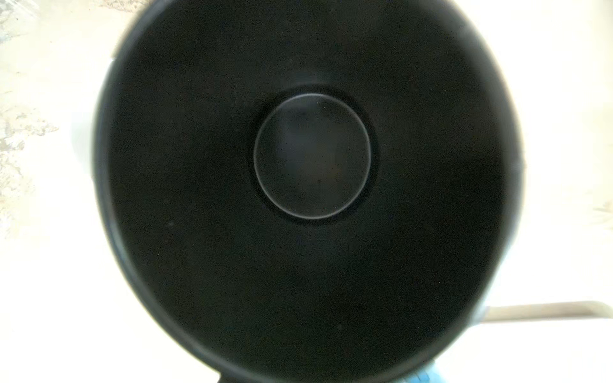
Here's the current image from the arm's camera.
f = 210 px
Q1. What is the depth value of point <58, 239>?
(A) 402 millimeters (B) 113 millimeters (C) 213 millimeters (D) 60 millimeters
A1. (C)

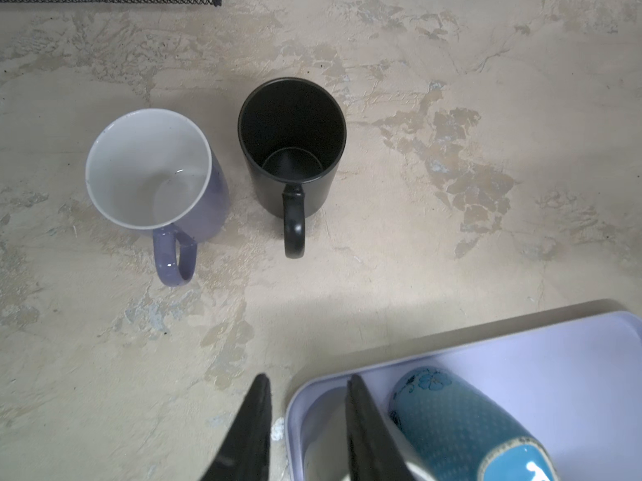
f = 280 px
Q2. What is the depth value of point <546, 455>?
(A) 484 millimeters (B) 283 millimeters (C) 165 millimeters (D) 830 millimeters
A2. (C)

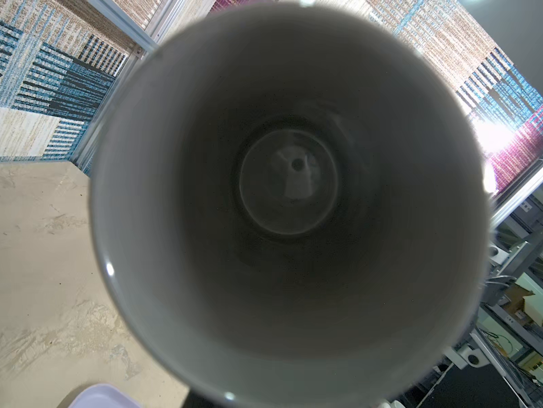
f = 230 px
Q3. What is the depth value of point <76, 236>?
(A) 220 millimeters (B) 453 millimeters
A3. (B)

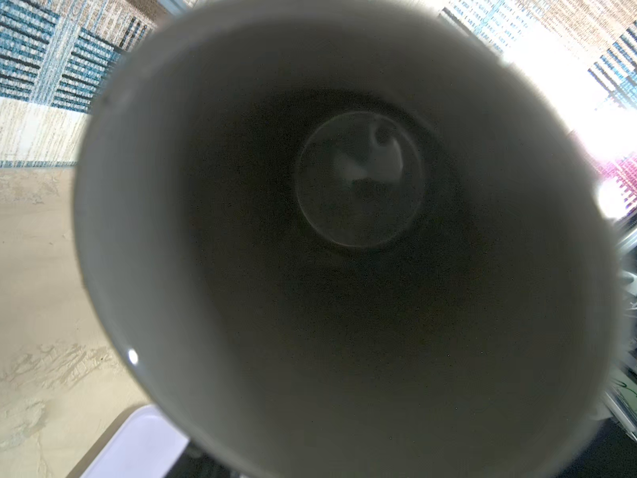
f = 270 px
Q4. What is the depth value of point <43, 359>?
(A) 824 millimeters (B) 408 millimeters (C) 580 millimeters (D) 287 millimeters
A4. (D)

